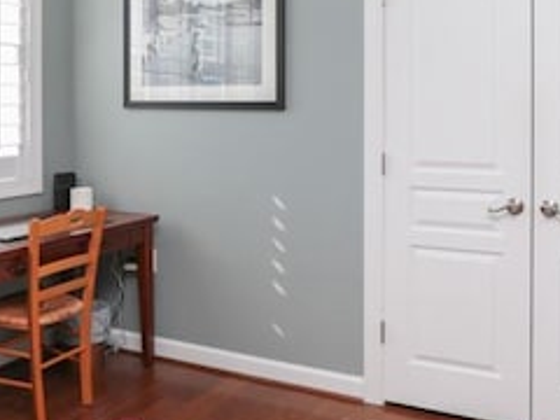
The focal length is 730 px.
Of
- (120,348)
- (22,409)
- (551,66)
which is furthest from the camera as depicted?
(120,348)

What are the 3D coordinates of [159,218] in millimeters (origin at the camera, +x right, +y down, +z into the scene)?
(-623, 27, 3853)

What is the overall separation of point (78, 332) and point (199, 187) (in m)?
0.93

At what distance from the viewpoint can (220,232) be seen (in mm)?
3690

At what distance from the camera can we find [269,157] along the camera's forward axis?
349cm

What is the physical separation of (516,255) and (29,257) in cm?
197

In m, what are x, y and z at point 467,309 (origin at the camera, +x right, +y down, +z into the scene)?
(0.79, 0.40, 3.12)

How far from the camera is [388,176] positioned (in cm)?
320

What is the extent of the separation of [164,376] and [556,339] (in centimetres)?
185

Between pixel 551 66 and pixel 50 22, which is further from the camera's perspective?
pixel 50 22

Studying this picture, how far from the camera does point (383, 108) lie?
316 centimetres

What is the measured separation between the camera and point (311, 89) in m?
3.33

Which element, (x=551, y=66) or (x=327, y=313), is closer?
(x=551, y=66)

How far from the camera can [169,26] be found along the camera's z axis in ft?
12.1

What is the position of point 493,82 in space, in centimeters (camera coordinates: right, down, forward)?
(87, -52, 291)

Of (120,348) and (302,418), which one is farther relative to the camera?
(120,348)

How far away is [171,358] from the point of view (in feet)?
12.8

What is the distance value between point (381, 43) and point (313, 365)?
1.52 m

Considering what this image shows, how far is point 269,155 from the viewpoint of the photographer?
3.49 meters

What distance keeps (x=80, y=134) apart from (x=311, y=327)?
1.69 m

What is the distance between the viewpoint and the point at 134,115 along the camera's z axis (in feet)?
12.7

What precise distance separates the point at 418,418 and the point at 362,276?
630 mm

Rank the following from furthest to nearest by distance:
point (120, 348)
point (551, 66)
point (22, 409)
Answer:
point (120, 348) → point (22, 409) → point (551, 66)
